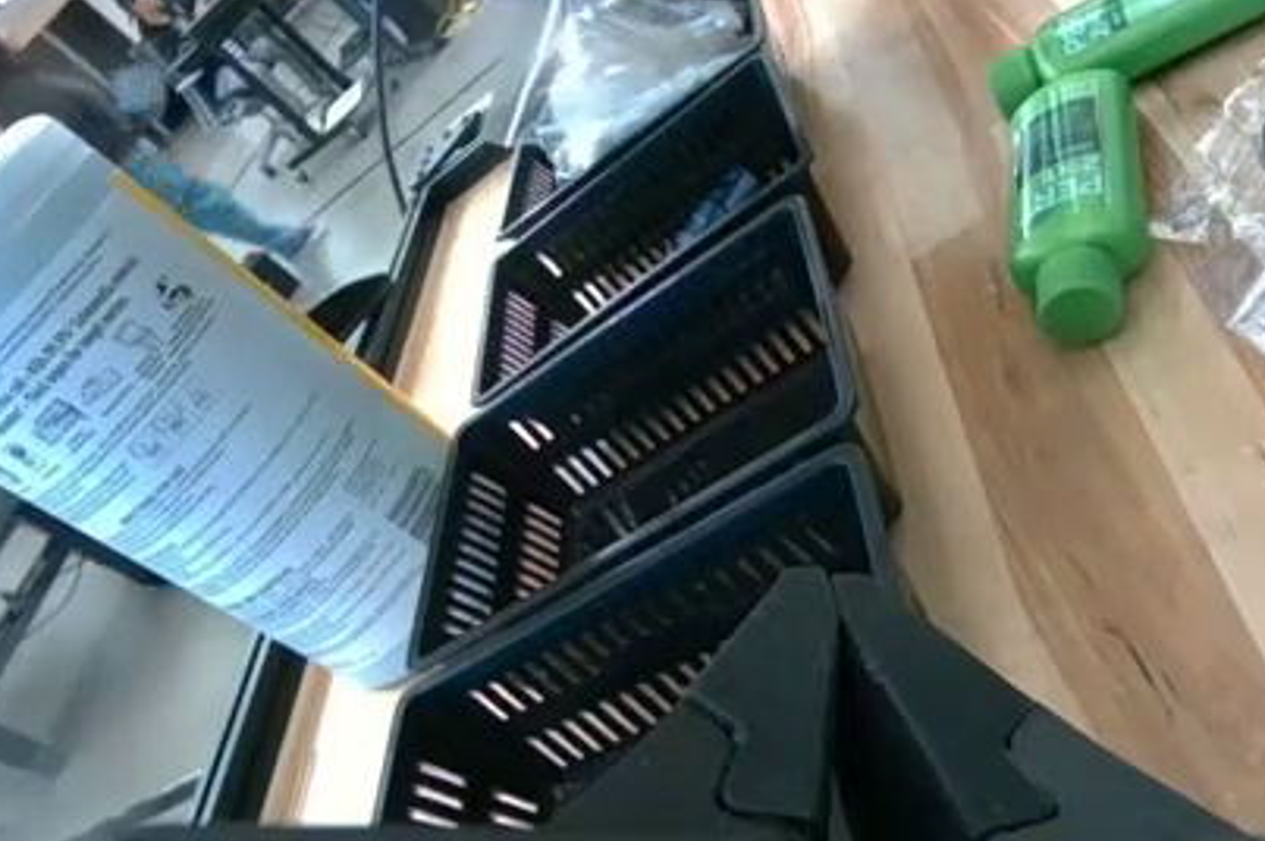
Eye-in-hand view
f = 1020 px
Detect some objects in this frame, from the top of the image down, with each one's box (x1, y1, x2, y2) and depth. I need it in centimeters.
1. black plastic basket: [474, 53, 851, 405]; 43.6 cm
2. green bottle: [1011, 69, 1152, 345]; 28.0 cm
3. black plastic basket: [411, 201, 860, 665]; 37.1 cm
4. black plastic basket: [380, 449, 898, 828]; 29.7 cm

